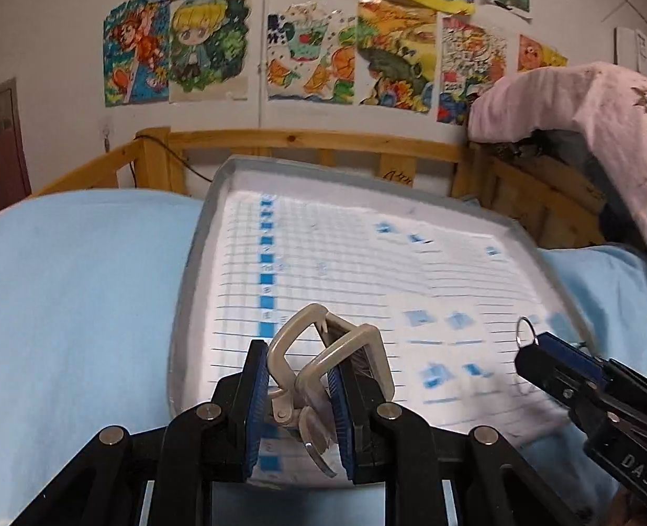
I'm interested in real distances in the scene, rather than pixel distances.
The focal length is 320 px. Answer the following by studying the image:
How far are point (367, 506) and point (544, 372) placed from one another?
0.113 metres

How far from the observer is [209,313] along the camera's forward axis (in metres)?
0.177

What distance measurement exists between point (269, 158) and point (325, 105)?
721mm

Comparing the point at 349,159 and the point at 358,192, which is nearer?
the point at 358,192

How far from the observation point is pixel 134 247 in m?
0.195

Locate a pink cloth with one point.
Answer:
[617, 140]

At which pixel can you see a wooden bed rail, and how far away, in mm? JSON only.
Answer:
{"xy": [302, 143], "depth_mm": 894}

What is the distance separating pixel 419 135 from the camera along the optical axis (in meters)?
0.950

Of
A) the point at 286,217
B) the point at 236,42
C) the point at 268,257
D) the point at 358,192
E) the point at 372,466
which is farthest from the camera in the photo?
the point at 236,42

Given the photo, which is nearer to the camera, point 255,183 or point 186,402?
point 186,402

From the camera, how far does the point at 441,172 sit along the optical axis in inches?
39.01

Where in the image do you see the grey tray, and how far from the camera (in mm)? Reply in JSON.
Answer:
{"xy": [197, 239], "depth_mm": 187}

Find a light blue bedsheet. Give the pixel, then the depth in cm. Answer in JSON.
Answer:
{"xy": [40, 281], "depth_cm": 15.5}

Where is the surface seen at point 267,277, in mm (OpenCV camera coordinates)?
(-37, 9, 212)

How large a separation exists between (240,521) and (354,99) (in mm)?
993

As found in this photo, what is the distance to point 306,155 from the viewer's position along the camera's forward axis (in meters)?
0.925

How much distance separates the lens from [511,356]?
223mm

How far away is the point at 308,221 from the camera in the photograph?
0.268 meters

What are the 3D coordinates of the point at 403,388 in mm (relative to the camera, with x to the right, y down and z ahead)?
(49, 75, 179)

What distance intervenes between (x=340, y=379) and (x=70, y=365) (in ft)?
0.470

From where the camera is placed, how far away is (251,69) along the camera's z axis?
80.7cm
